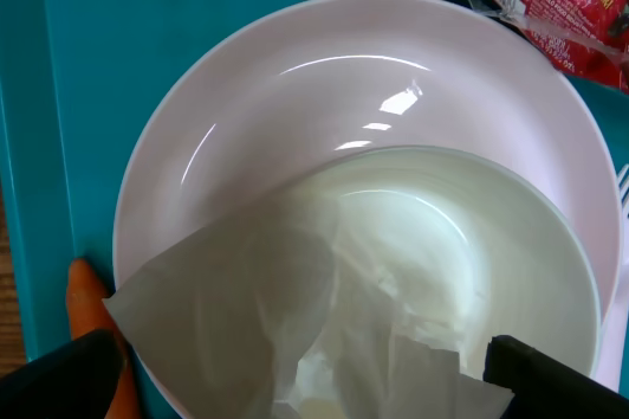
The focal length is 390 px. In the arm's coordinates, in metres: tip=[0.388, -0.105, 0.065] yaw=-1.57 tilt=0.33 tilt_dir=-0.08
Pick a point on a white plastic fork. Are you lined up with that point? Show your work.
White plastic fork: at (614, 329)
Spot straight below the gripper: (297, 279)
Gap right in the picture ≈ 0.133 m
Gap up in the picture ≈ -0.021 m
Picture right, in the arm's axes = (cos(yaw), sin(yaw)) = (cos(-1.57), sin(-1.57)) = (0.001, -1.000)
Picture up, in the arm's axes = (-sin(yaw), cos(yaw)) = (1.000, 0.001)
Move = gap right × picture right + gap up × picture up = 0.133 × (0.001, -1.000) + (-0.021) × (1.000, 0.001) = (-0.021, -0.133) m
New position = tip + move = (0.388, -0.105) + (-0.021, -0.133) = (0.367, -0.238) m
Distance to move = √((-0.021)² + (-0.133)²) = 0.135 m
Lined up (within 0.02 m)? 0.135 ≥ 0.02, so no
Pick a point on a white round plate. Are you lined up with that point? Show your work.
White round plate: at (345, 77)
Spot straight below the gripper: (297, 279)
Gap right in the picture ≈ 0.017 m
Gap up in the picture ≈ 0.077 m
Picture right, in the arm's axes = (cos(yaw), sin(yaw)) = (cos(-1.57), sin(-1.57)) = (0.001, -1.000)
Picture up, in the arm's axes = (-sin(yaw), cos(yaw)) = (1.000, 0.001)
Move = gap right × picture right + gap up × picture up = 0.017 × (0.001, -1.000) + 0.077 × (1.000, 0.001) = (0.077, -0.017) m
New position = tip + move = (0.388, -0.105) + (0.077, -0.017) = (0.465, -0.122) m
Distance to move = √(0.077² + (-0.017)²) = 0.079 m
Lined up (within 0.02 m)? 0.079 ≥ 0.02, so no
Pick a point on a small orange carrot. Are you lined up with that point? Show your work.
Small orange carrot: at (85, 291)
Spot straight below the gripper: (297, 279)
Gap right in the picture ≈ -0.082 m
Gap up in the picture ≈ -0.004 m
Picture right, in the arm's axes = (cos(yaw), sin(yaw)) = (cos(-1.57), sin(-1.57)) = (0.001, -1.000)
Picture up, in the arm's axes = (-sin(yaw), cos(yaw)) = (1.000, 0.001)
Move = gap right × picture right + gap up × picture up = -0.082 × (0.001, -1.000) + (-0.004) × (1.000, 0.001) = (-0.004, 0.082) m
New position = tip + move = (0.388, -0.105) + (-0.004, 0.082) = (0.384, -0.023) m
Distance to move = √((-0.004)² + 0.082²) = 0.082 m
Lined up (within 0.02 m)? 0.082 ≥ 0.02, so no
